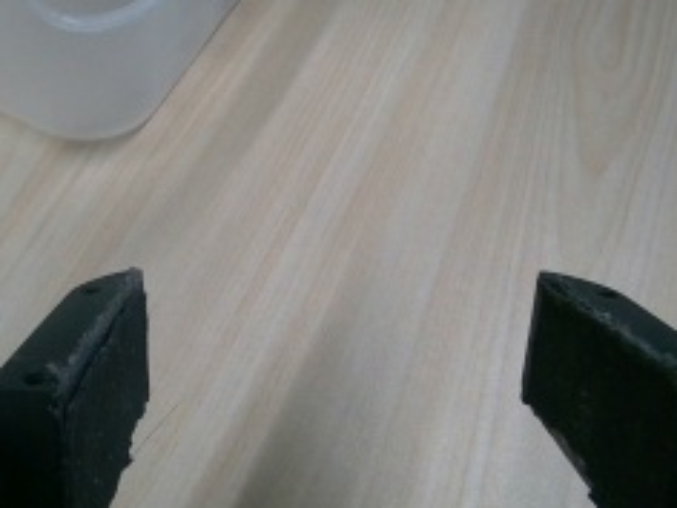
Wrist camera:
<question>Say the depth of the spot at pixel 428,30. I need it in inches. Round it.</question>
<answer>9</answer>
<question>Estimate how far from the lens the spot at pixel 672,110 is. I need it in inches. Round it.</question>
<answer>9</answer>
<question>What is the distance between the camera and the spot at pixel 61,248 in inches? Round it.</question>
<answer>6</answer>
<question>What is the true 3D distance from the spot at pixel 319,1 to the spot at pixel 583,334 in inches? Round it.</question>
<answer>7</answer>
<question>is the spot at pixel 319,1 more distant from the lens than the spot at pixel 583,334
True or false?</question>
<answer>True</answer>
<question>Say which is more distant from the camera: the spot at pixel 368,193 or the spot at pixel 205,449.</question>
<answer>spot at pixel 368,193</answer>
